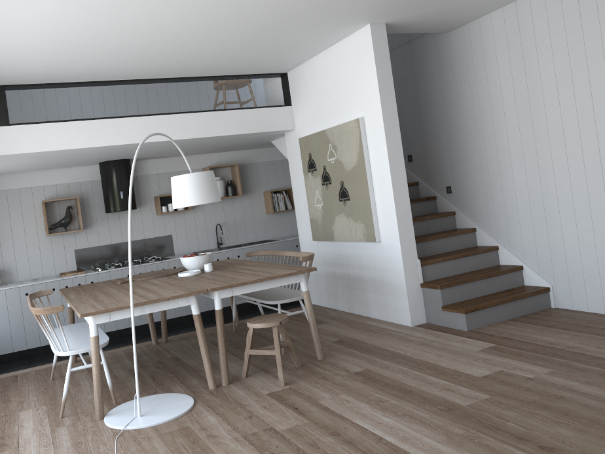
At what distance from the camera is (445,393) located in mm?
3741

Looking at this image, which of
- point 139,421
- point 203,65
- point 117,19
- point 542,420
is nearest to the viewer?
point 542,420

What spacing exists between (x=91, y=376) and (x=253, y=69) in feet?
12.0

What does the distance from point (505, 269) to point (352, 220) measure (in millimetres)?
1528

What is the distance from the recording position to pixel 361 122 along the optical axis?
18.6 feet

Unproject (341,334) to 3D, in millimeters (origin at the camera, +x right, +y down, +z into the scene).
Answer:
(364, 1007, 5546)

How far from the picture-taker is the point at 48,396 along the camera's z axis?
15.4 feet

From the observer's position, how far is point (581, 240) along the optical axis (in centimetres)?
521

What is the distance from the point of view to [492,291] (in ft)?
18.4

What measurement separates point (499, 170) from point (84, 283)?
498 centimetres

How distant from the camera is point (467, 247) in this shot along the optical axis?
6215 mm

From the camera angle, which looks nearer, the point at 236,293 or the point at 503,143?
the point at 236,293

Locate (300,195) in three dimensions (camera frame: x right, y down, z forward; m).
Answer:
(-0.02, -0.39, 7.09)

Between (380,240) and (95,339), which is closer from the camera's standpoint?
(95,339)

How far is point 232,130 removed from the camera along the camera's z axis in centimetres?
659

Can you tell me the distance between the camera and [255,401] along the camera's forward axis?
157 inches

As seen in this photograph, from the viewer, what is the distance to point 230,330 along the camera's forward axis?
632 cm

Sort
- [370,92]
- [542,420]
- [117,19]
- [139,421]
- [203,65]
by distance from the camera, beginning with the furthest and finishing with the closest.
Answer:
[203,65] > [370,92] > [117,19] > [139,421] > [542,420]

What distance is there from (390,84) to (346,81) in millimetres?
570

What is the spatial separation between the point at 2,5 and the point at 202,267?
286 centimetres

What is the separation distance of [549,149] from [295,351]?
2889 mm

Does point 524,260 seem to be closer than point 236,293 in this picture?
No

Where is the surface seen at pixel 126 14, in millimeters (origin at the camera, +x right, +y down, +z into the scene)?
(-1293, -1561, 4096)
